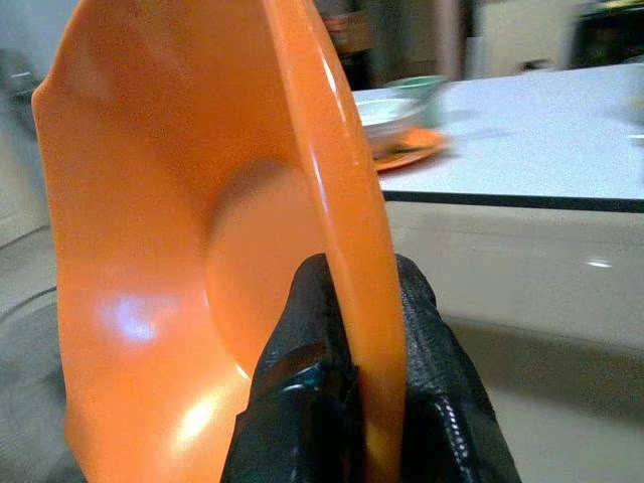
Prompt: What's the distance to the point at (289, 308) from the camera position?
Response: 7.1cm

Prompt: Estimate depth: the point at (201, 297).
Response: 18.5cm

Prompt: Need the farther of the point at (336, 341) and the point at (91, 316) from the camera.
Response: the point at (91, 316)

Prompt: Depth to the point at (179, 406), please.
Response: 17.5cm

